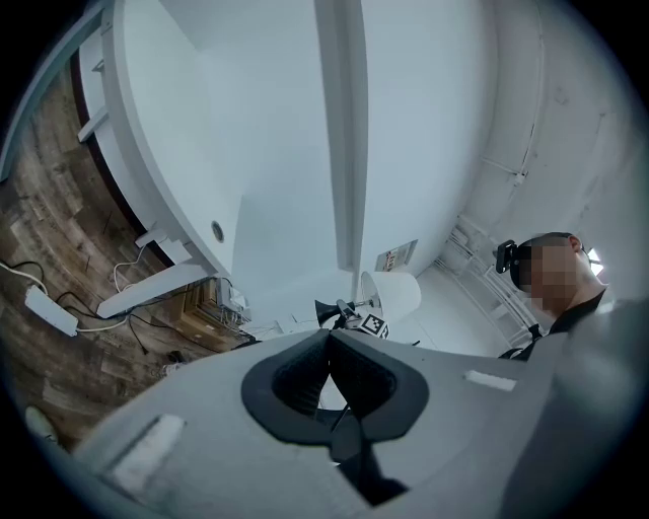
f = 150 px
Depth to the spot at (293,306), please.
A. 1607 millimetres
B. 3285 millimetres
A
What's the depth of the spot at (206,202) in this frame?
A. 166 millimetres
B. 339 millimetres
C. 117 millimetres
D. 237 millimetres
B
In this image, which is closer: the spot at (258,122) or the spot at (389,126)?
A. the spot at (258,122)
B. the spot at (389,126)
A
